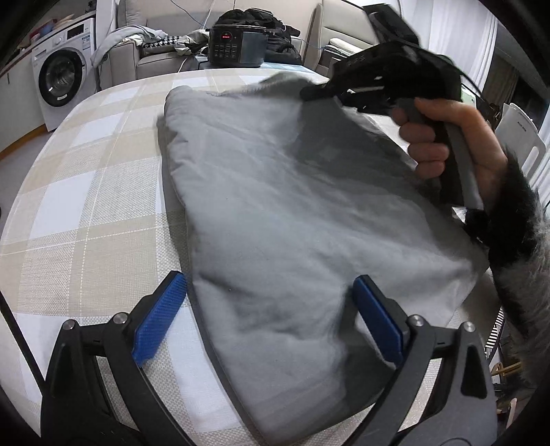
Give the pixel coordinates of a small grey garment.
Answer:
(275,213)

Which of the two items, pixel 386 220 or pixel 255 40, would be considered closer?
pixel 386 220

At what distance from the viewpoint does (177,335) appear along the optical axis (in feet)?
0.33

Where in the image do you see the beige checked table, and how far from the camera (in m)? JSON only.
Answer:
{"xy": [86, 206], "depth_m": 0.154}

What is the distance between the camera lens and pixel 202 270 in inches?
4.31

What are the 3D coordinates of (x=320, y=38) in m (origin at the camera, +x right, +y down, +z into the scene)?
(0.659, -2.264, 1.915)

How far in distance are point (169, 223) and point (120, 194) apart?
0.07m

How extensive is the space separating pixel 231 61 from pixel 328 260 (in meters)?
1.05

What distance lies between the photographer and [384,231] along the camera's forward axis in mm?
147

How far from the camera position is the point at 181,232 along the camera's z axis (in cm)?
15.6

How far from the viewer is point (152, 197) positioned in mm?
174

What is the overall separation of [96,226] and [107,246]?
0.095 feet

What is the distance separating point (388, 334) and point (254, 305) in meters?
0.07

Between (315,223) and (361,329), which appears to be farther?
(315,223)

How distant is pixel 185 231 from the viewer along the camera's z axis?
0.512 ft

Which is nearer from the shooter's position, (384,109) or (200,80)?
(384,109)

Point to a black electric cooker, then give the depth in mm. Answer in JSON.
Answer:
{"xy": [237, 45], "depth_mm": 740}

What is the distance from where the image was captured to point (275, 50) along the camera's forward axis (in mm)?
1000

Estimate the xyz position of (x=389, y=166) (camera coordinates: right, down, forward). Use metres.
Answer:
(0.125, -0.054, 0.191)

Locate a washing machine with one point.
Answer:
[62, 79]

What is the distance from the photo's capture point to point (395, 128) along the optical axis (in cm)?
36.7
